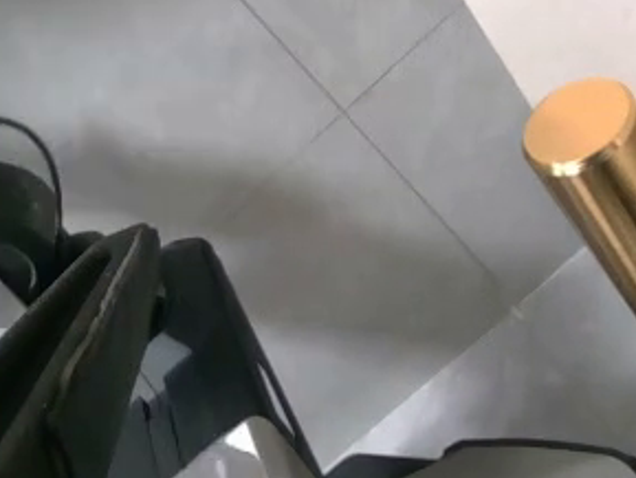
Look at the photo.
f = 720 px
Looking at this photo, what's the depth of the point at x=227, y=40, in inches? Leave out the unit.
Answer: 24.2
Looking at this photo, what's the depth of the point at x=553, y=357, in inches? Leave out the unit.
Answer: 33.0
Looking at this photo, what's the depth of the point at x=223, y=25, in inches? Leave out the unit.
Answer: 23.9
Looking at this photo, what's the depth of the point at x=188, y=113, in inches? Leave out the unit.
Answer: 25.0
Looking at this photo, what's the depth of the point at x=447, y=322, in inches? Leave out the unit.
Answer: 34.6
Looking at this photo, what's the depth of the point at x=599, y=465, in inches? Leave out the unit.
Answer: 19.8
